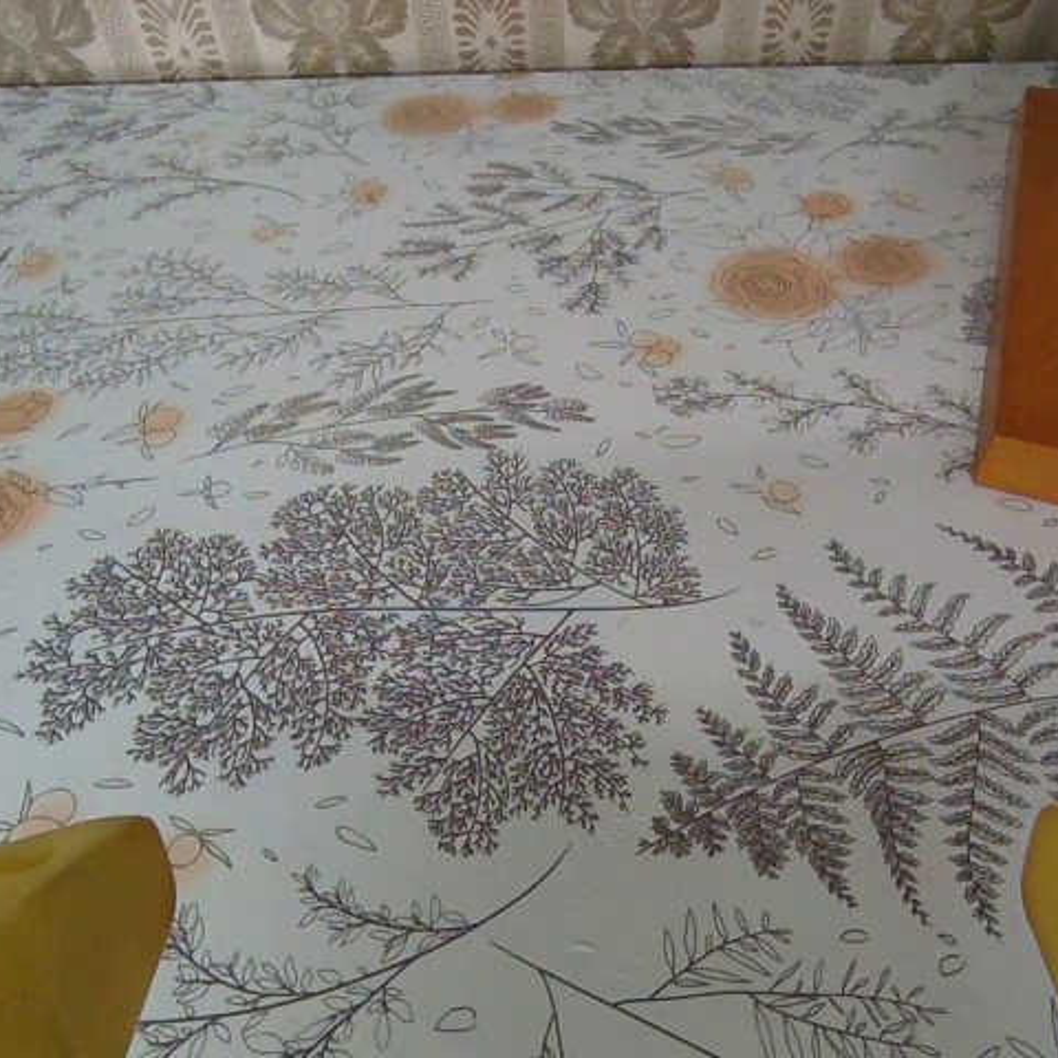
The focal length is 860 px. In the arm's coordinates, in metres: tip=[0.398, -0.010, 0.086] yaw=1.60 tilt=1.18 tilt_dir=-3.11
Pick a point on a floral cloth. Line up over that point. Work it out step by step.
Floral cloth: pixel (591, 926)
Going straight down, the gripper lands at: (604, 1019)
Offset right in the picture ≈ -0.003 m
Offset up in the picture ≈ 0.015 m
Picture right, in the arm's axes = (cos(yaw), sin(yaw)) = (cos(1.60), sin(1.60)) = (-0.029, 1.000)
Picture up, in the arm's axes = (-sin(yaw), cos(yaw)) = (-1.000, -0.029)
Move = offset right × picture right + offset up × picture up = -0.003 × (-0.029, 1.000) + 0.015 × (-1.000, -0.029) = (-0.015, -0.003) m
New position = tip + move = (0.398, -0.010) + (-0.015, -0.003) = (0.383, -0.013) m
Length of the move = √((-0.015)² + (-0.003)²) = 0.015 m
Lined up before the move (within 0.02 m)? 0.015 < 0.02, so yes
